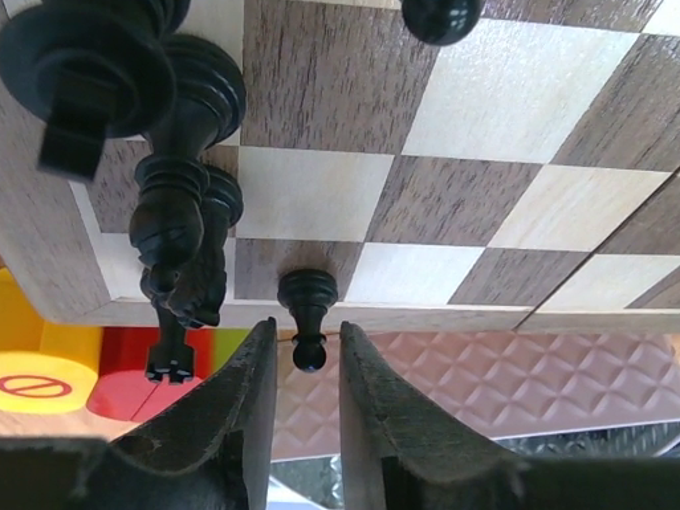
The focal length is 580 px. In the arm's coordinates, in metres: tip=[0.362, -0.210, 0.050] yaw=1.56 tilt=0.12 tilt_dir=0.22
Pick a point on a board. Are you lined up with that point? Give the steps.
Board: at (550, 203)
Spot straight below the gripper: (307, 291)
Gap right in the image ~ 0.052 m
Gap up in the image ~ 0.039 m
Image right, in the arm's axes = (cos(yaw), sin(yaw)) = (cos(1.56), sin(1.56)) = (0.011, 1.000)
Image up, in the arm's axes = (-sin(yaw), cos(yaw)) = (-1.000, 0.011)
Move = gap right * image right + gap up * image up = 0.052 * (0.011, 1.000) + 0.039 * (-1.000, 0.011) = (-0.038, 0.052) m
New position = tip + move = (0.362, -0.210) + (-0.038, 0.052) = (0.324, -0.158) m
Length of the move = sqrt((-0.038)**2 + 0.052**2) = 0.064 m
Lined up (within 0.02 m)? 0.064 >= 0.02, so no
